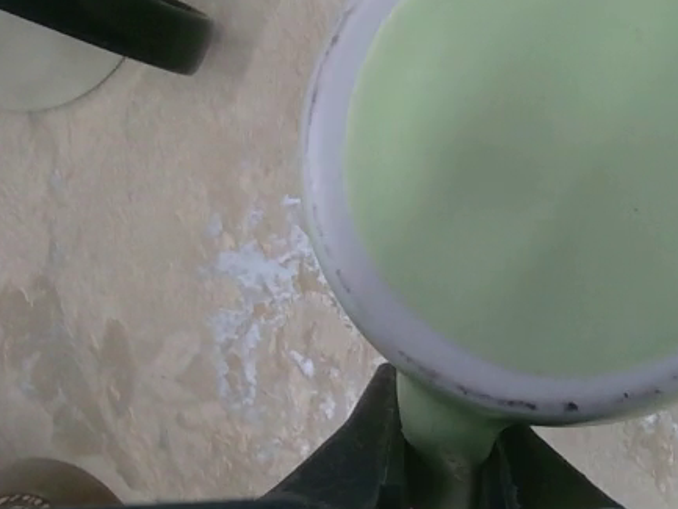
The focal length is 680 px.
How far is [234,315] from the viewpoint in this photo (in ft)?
0.656

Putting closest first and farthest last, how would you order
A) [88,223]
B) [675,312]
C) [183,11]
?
[675,312] → [183,11] → [88,223]

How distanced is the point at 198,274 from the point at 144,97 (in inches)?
2.01

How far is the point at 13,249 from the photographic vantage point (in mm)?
224

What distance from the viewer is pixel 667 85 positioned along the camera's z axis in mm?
72

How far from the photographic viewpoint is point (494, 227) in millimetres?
77

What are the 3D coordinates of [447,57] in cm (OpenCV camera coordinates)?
(1.3, -2.3, 7.9)

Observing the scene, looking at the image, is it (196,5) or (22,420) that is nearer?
(196,5)

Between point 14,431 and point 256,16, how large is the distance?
15.0cm

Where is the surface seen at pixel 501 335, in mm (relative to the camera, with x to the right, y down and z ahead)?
(19, 9, 76)

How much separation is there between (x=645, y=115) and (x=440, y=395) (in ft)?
0.132

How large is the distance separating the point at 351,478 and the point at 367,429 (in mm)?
14

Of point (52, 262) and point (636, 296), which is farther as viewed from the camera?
point (52, 262)

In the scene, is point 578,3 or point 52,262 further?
point 52,262

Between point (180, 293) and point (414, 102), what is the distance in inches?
5.47

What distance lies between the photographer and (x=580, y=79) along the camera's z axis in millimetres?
75

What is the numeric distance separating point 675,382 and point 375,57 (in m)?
0.051

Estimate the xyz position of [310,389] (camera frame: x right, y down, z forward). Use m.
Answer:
(-0.007, 0.038, 0.194)

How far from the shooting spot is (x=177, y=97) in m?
0.200

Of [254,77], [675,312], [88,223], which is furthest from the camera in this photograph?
[88,223]

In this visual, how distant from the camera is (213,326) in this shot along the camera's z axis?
203 millimetres

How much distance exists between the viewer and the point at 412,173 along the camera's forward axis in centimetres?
8.0

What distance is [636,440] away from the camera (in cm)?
16.4
